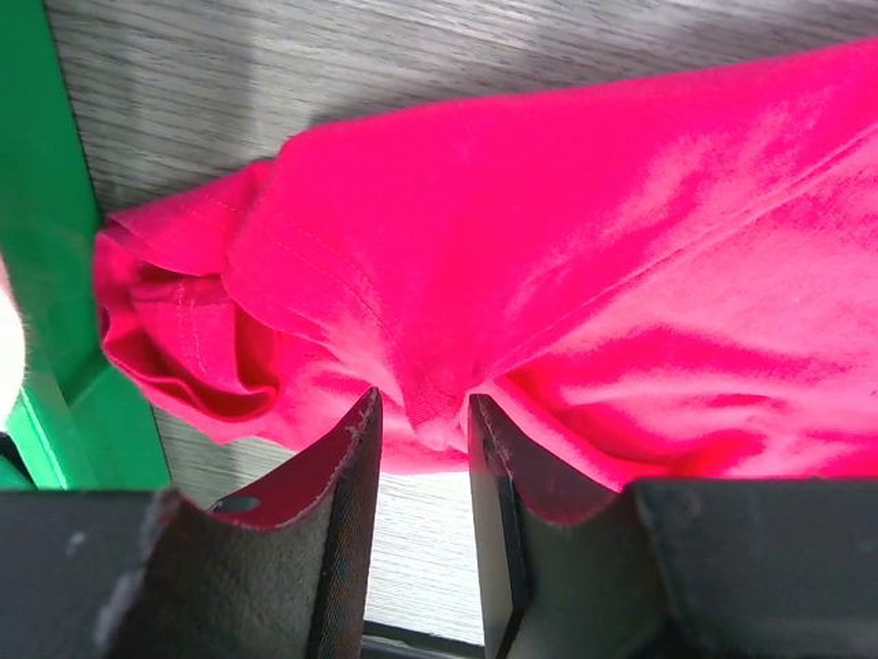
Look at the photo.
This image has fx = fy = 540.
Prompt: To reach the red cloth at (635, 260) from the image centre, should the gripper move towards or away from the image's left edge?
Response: Away from

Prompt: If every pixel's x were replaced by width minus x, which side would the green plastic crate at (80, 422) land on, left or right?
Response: Right

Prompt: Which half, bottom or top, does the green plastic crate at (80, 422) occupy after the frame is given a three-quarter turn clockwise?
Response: Bottom

